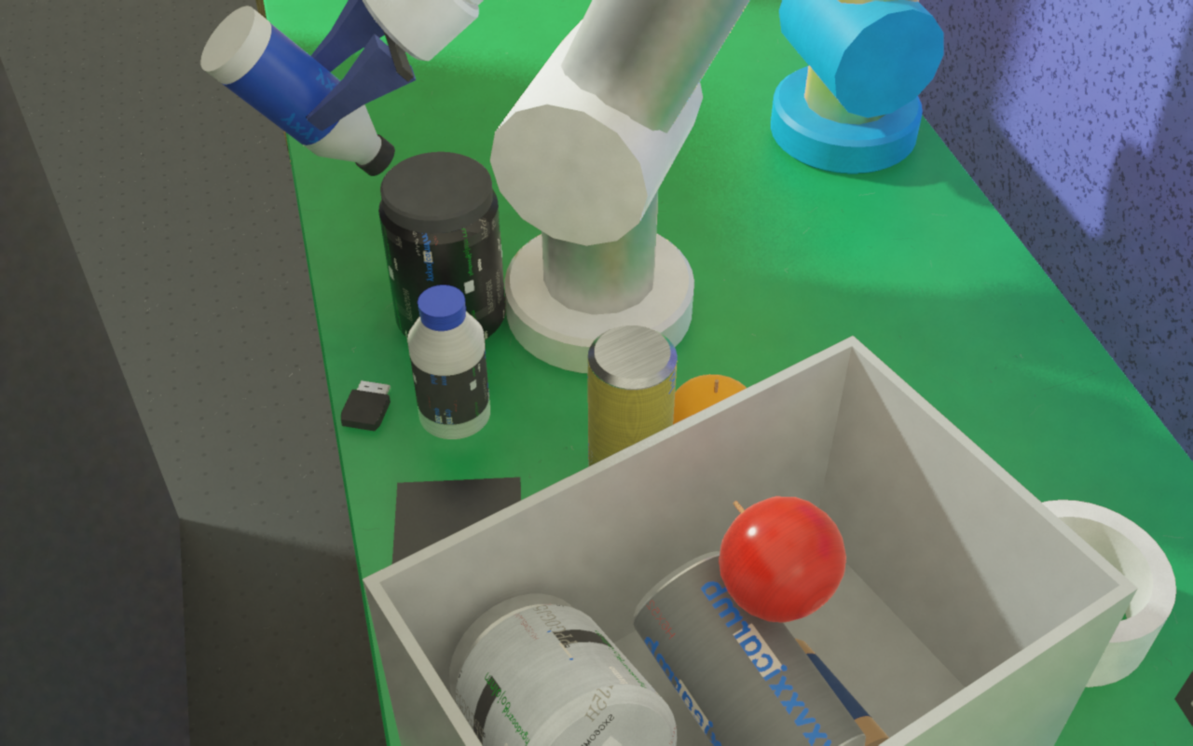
**Question:** I want to know how far the jar at (443,236) is from the camera.
**Answer:** 85.5 cm

**Question:** For this image, determine the depth of the spot at pixel (847,87).
**Answer:** 102.1 cm

**Question:** Which one is more distant from the lens: the spot at pixel (471,114) or the plug at (366,406)?
**Answer:** the spot at pixel (471,114)

**Question:** Is the spot at pixel (919,597) farther from the camera than the spot at pixel (680,258), or is it the other way around?
**Answer:** the spot at pixel (680,258)

**Question:** How much distance separates the camera from the bottle at (448,366)?
**Answer:** 82.2 cm

**Question:** I want to know how far the spot at pixel (481,25) is from the camera.
**Answer:** 125.4 cm

